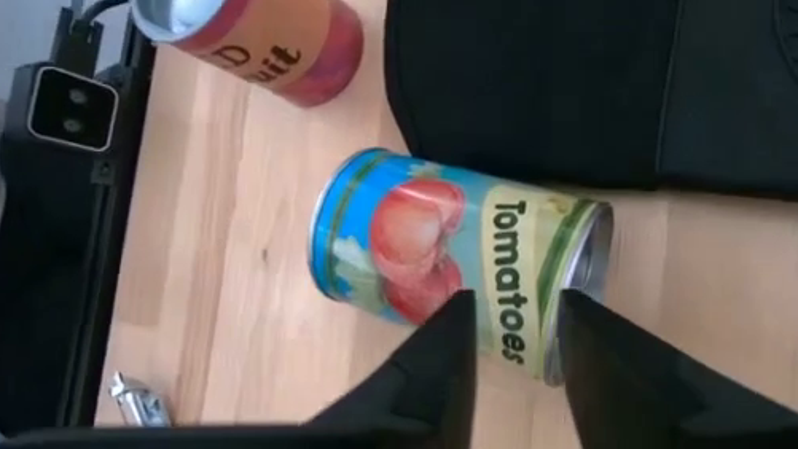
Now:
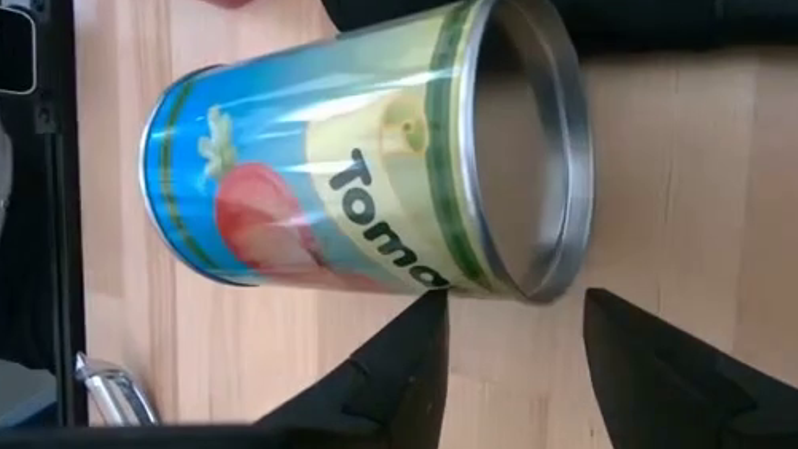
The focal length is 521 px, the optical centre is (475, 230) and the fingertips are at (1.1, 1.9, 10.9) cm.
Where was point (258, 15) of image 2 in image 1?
[325, 115]
